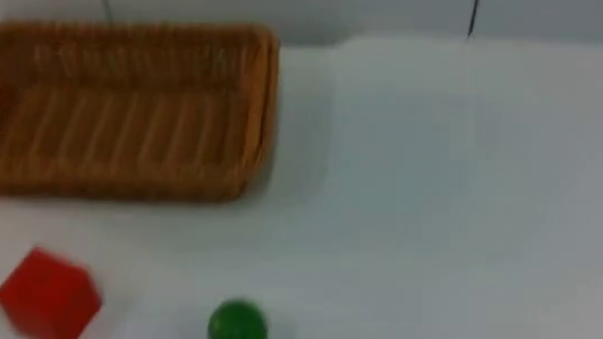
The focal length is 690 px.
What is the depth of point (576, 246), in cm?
56.4
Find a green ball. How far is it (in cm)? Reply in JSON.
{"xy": [238, 328], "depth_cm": 48.6}
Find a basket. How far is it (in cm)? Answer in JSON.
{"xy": [112, 179], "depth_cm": 54.6}
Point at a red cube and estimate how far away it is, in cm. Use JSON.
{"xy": [48, 297], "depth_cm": 48.8}
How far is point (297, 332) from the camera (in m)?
0.52
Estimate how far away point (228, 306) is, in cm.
49.9
